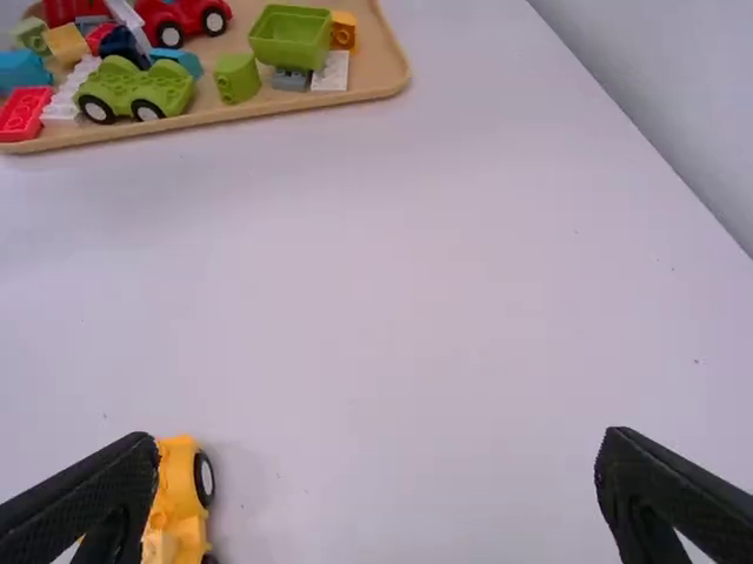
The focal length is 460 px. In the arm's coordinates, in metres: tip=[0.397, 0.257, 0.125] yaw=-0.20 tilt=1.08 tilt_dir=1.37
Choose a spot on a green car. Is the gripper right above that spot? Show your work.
Green car: at (135, 88)
Spot straight below the gripper: (379, 549)
Offset right in the picture ≈ -0.208 m
Offset up in the picture ≈ 0.342 m
Picture right, in the arm's axes = (cos(yaw), sin(yaw)) = (cos(-0.20), sin(-0.20)) = (0.980, -0.199)
Picture up, in the arm's axes = (-sin(yaw), cos(yaw)) = (0.199, 0.980)
Move = offset right × picture right + offset up × picture up = -0.208 × (0.980, -0.199) + 0.342 × (0.199, 0.980) = (-0.136, 0.377) m
Goal = tip + move = (0.397, 0.257) + (-0.136, 0.377) = (0.261, 0.634) m
Distance to move = √((-0.136)² + 0.377²) = 0.401 m
Lined up (within 0.02 m)? 0.401 ≥ 0.02, so no
